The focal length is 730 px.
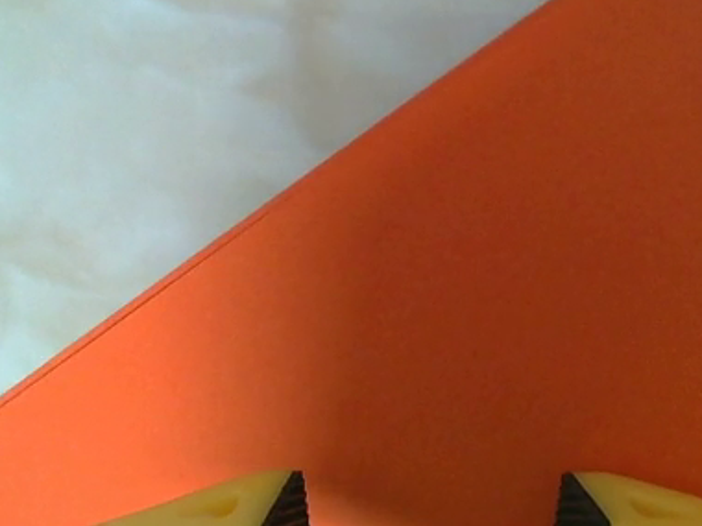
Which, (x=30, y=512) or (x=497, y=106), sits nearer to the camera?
(x=497, y=106)

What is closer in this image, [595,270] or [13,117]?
[595,270]

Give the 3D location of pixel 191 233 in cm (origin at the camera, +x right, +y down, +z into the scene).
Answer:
(-2.2, -0.4, 10.7)

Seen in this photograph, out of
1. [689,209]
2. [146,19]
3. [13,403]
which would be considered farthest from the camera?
[13,403]

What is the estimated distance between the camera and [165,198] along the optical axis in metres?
0.107

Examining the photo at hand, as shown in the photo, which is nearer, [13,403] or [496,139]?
[496,139]

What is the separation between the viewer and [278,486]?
3.39 inches

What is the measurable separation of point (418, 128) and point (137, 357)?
0.055 meters

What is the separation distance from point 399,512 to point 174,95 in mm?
65

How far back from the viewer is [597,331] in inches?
3.38

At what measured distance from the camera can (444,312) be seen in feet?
0.305

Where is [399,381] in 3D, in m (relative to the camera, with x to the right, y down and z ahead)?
(0.007, 0.016, 0.097)

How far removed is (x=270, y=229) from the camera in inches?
3.98

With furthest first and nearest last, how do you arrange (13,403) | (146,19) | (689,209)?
1. (13,403)
2. (146,19)
3. (689,209)

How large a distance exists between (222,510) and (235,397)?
0.083 feet

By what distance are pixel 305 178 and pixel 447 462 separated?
0.138ft

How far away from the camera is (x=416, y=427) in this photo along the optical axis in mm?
97

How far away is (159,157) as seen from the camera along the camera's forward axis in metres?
0.106

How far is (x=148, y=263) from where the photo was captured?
0.110 metres

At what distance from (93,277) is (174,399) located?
0.073 ft

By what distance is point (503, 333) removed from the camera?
9.0 centimetres

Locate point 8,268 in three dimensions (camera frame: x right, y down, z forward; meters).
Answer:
(-0.053, 0.001, 0.120)
